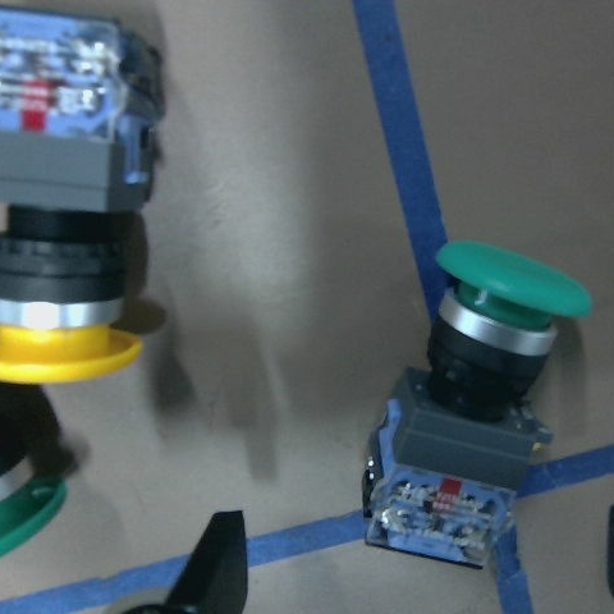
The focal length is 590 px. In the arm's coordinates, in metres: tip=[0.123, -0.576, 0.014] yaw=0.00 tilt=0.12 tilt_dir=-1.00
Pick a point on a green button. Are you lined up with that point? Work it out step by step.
Green button: at (482, 411)
Spot straight below the gripper: (421, 522)
Error right in the image ≈ 0.015 m
Error up in the image ≈ 0.034 m
Image right, in the arm's axes = (cos(yaw), sin(yaw)) = (cos(0.00), sin(0.00)) = (1.000, 0.000)
Image up, in the arm's axes = (-sin(yaw), cos(yaw)) = (0.000, 1.000)
Move = error right × image right + error up × image up = 0.015 × (1.000, 0.000) + 0.034 × (0.000, 1.000) = (0.015, 0.034) m
New position = tip + move = (0.123, -0.576) + (0.015, 0.034) = (0.138, -0.542) m
Length of the move = √(0.015² + 0.034²) = 0.037 m
Lined up (within 0.02 m)? 0.037 ≥ 0.02, so no
